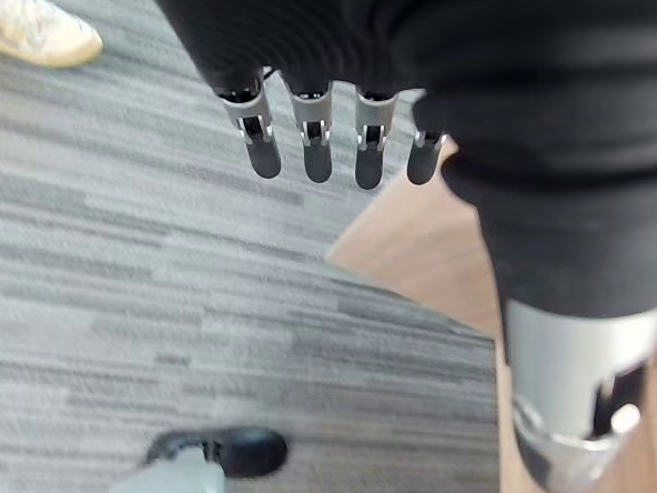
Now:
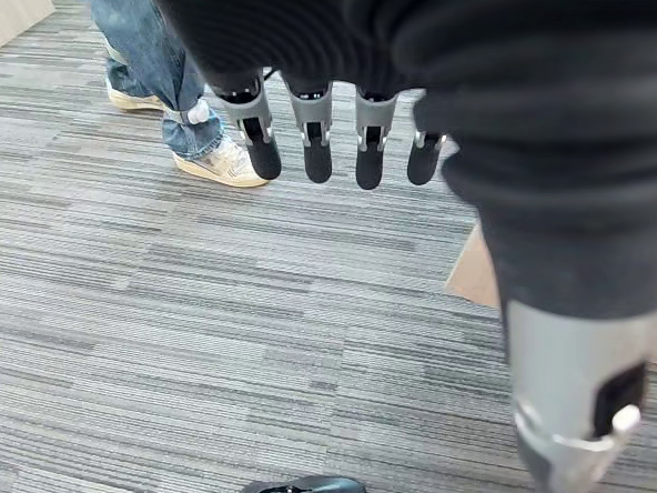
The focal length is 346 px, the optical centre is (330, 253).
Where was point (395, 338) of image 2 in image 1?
[266, 305]
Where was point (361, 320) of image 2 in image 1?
[228, 284]
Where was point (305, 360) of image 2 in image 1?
[151, 330]
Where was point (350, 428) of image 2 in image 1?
[201, 405]
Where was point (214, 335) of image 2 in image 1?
[18, 298]
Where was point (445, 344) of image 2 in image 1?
[318, 313]
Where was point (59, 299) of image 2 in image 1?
out of view
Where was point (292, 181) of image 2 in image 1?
[147, 86]
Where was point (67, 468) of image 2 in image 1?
out of view
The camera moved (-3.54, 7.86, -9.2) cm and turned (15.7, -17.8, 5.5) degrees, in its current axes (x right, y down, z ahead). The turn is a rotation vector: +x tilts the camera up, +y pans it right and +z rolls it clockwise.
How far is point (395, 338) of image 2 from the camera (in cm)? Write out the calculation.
Match in image 1: (266, 305)
Lens distortion: small
With the camera's turn undone = (266, 305) rotated by (-15.7, 17.8, -5.5) degrees = (385, 410)
Disparity in y = 410 − 338 = 72 px
Pixels from centre = 410 − 253 = 157 px
Depth = (focal length × move down − pixels from centre × move ahead) ÷ disparity = (346 × 7.86 − 157 × (-9.2)) ÷ 72 = (2719.56 − (-1444.4)) ÷ 72 = 4163.96 ÷ 72 = 57.8 cm
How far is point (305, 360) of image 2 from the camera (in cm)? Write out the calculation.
Match in image 1: (151, 330)
Lens distortion: small
With the camera's turn undone = (151, 330) rotated by (-15.7, 17.8, -5.5) degrees = (273, 437)
Disparity in y = 437 − 360 = 77 px
Pixels from centre = 437 − 253 = 184 px
Depth = (focal length × move down − pixels from centre × move ahead) ÷ disparity = (346 × 7.86 − 184 × (-9.2)) ÷ 77 = (2719.56 − (-1692.8)) ÷ 77 = 4412.36 ÷ 77 = 57.3 cm
